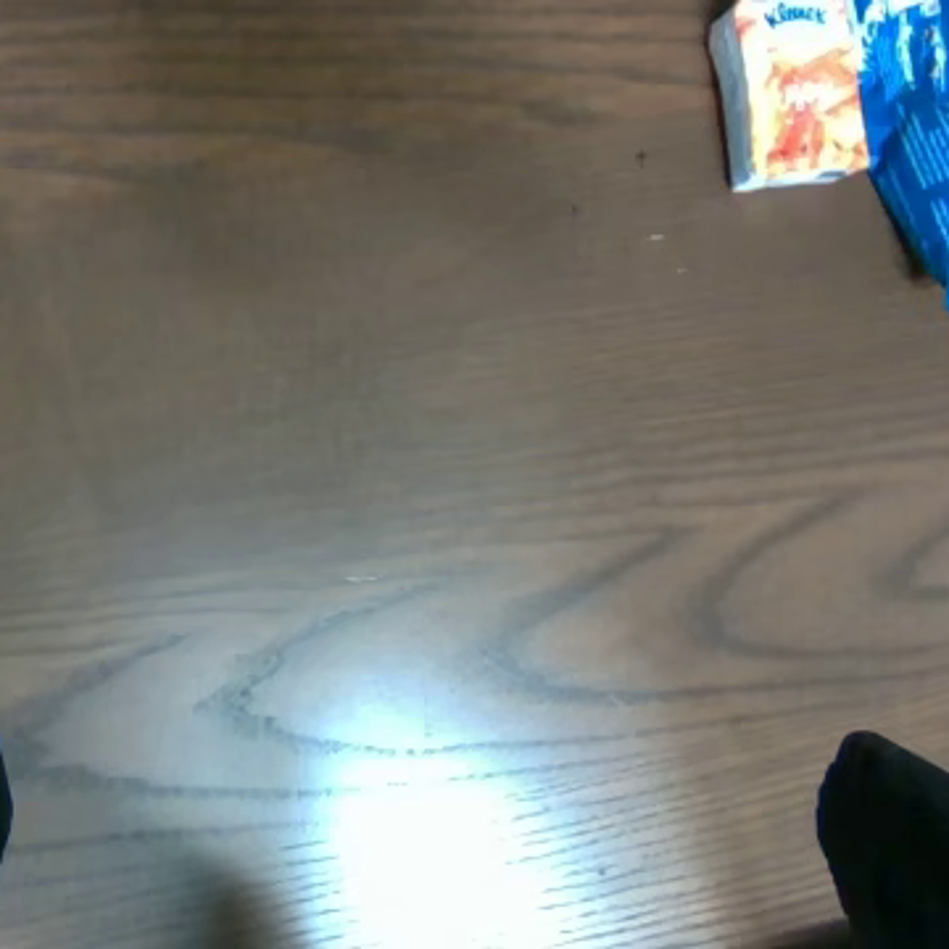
Q1. Does aligning the hand with the blue bar near x=945, y=159 involve moving right?
(A) No (B) Yes
A1. B

Q2. How far must you still advance to be level with the orange packet near x=794, y=98?
(A) 318 millimeters (B) 150 millimeters (C) 71 millimeters (D) 34 millimeters
A2. A

Q3. Report the distance the blue bar near x=945, y=159 lies ahead of the fingertips along the gripper's heading.
(A) 536 millimeters (B) 324 millimeters
A3. B

Q4. From the jaws, how far left or right is the orange packet near x=794, y=98?
(A) 161 millimeters to the left (B) 161 millimeters to the right
A4. B

